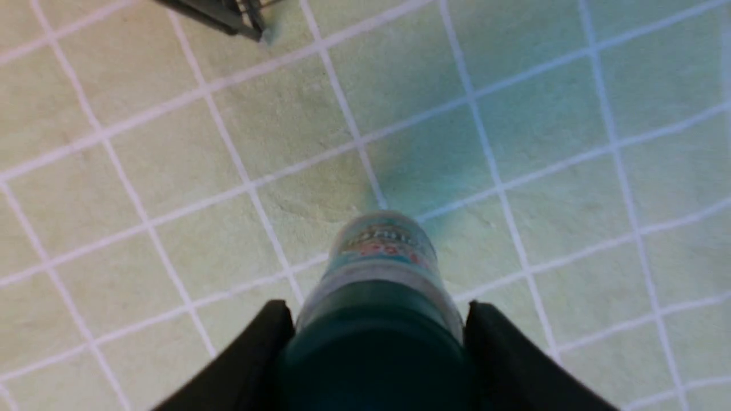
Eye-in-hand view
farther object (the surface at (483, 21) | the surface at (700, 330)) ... the surface at (700, 330)
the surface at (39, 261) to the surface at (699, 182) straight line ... 27.8 cm
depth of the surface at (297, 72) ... 20.2 cm
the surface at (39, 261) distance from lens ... 22.0 cm
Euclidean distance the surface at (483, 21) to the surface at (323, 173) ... 8.5 cm
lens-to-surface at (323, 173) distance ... 21.1 cm
